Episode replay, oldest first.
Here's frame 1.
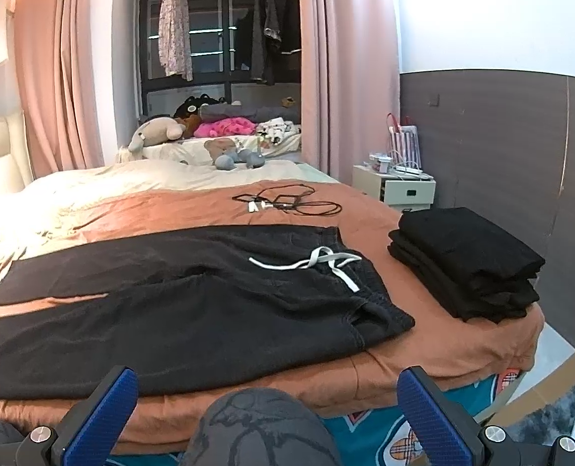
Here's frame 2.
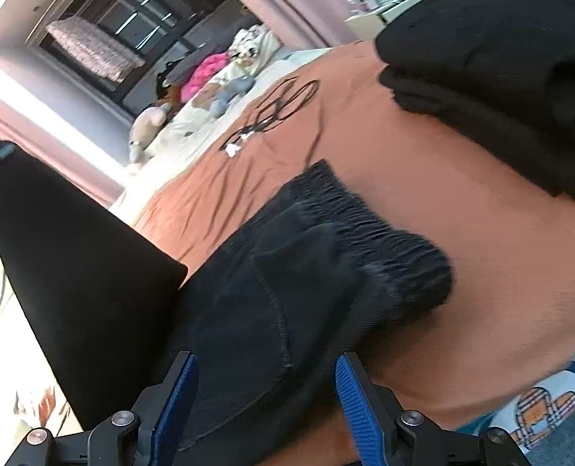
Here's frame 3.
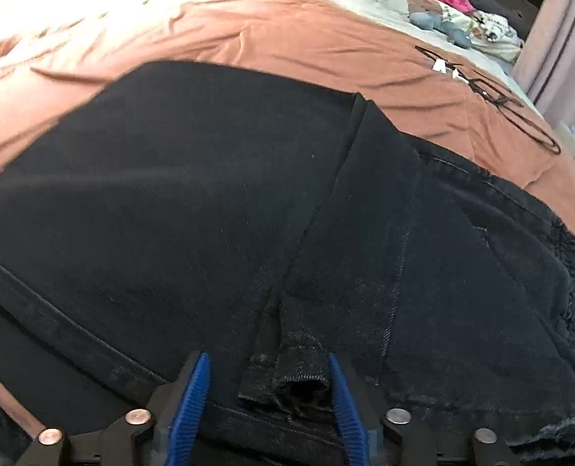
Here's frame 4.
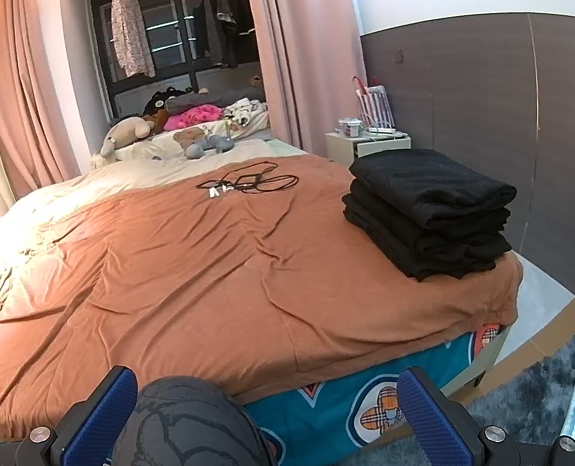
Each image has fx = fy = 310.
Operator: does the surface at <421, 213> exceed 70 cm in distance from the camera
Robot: No.
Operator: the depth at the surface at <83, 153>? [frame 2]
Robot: ~146.2 cm.
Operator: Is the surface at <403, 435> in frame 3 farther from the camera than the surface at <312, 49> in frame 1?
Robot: No.
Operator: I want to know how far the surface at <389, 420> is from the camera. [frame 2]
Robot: ~7.2 cm.
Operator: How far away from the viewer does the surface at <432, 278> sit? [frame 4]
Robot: ~38.5 cm.
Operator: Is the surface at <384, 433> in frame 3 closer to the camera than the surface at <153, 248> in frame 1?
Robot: Yes.
